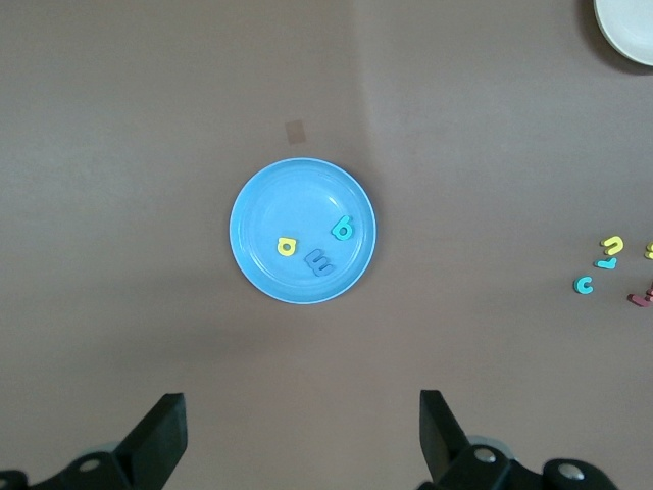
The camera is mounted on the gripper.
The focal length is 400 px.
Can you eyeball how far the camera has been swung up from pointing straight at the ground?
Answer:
7°
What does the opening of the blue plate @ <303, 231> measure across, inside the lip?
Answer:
7 in
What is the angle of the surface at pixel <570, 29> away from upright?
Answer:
90°
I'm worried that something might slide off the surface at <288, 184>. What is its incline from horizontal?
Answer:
11°
